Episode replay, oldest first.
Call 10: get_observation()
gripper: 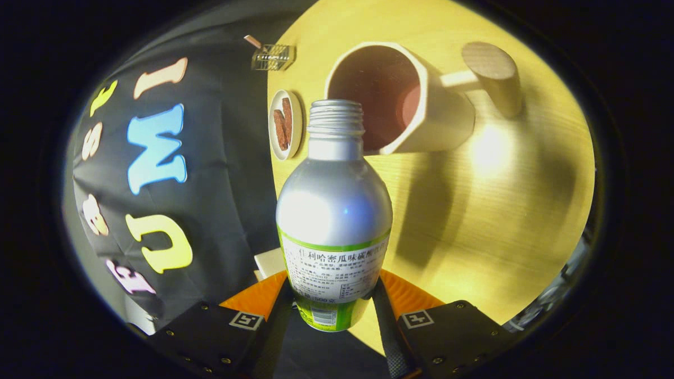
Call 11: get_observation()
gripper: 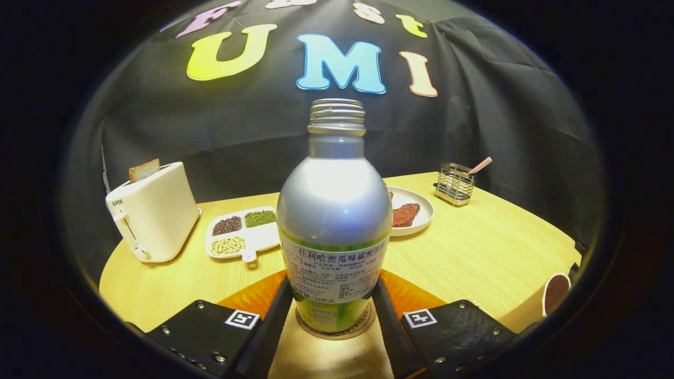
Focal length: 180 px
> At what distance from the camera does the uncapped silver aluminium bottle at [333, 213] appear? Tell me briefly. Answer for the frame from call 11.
Approximately 75 millimeters.
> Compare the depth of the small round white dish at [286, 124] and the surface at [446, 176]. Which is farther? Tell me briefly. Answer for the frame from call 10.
The small round white dish at [286, 124] sits farther back.
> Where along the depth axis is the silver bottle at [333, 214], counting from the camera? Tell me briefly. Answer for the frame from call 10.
76 millimeters.
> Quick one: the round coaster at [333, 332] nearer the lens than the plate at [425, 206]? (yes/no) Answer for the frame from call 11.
yes
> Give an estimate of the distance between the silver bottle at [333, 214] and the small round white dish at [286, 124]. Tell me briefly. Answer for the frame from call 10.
Close to 426 millimeters.
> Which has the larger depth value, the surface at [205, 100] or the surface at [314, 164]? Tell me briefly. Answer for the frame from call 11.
The surface at [205, 100], by depth.
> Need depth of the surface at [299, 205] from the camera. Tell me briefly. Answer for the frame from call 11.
Approximately 79 millimeters.
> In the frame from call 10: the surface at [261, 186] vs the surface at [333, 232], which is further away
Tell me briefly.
The more distant is the surface at [261, 186].
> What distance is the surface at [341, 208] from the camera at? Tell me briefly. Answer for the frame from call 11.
I'd estimate 76 millimeters.
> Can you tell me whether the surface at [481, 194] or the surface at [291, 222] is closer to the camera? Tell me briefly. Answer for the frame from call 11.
Closer: the surface at [291, 222]
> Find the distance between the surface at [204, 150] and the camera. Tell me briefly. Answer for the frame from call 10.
Somewhere near 559 millimeters.
